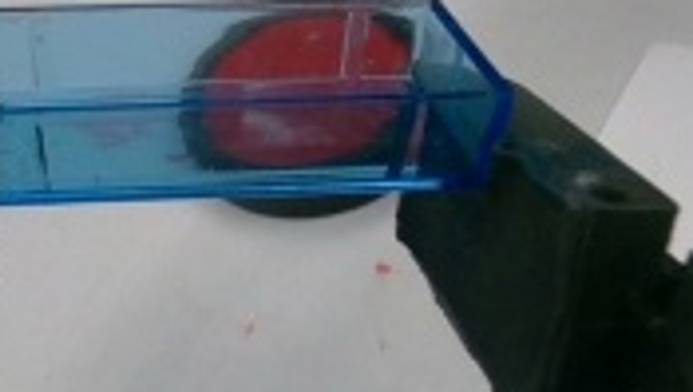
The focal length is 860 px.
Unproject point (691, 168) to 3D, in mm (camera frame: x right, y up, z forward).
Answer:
(76, 6, 218)

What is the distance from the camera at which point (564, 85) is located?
0.24 meters

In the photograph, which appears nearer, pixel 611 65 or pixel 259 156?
pixel 259 156

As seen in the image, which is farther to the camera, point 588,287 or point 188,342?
point 188,342

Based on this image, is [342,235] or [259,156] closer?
[259,156]

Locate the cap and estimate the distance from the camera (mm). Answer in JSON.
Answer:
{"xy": [215, 108], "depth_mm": 70}

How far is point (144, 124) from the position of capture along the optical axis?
0.07 m

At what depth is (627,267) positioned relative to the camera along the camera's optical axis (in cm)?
7.3

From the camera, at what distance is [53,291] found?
0.21 m

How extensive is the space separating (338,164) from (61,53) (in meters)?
0.03

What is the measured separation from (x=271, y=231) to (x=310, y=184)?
0.14 meters

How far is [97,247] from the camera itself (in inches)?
8.67

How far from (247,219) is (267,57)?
0.449ft

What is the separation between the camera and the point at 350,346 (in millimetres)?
197

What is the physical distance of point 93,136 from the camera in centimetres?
6.9

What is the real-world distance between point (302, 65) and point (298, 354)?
11.9 centimetres

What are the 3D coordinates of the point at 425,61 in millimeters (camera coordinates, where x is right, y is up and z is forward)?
(7, 13, 89)

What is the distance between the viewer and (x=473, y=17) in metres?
0.26
